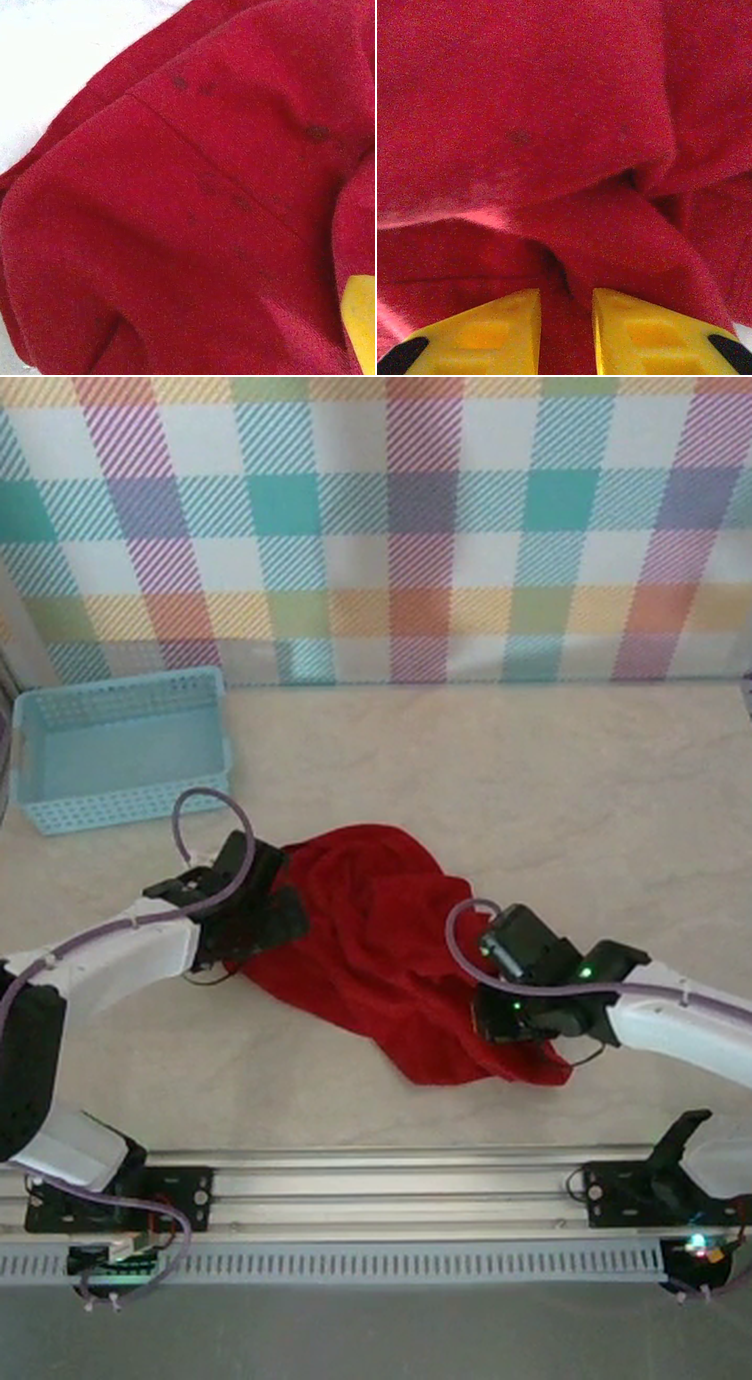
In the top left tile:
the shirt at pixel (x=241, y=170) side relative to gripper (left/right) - Right.
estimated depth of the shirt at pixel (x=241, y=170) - 11.6 centimetres.
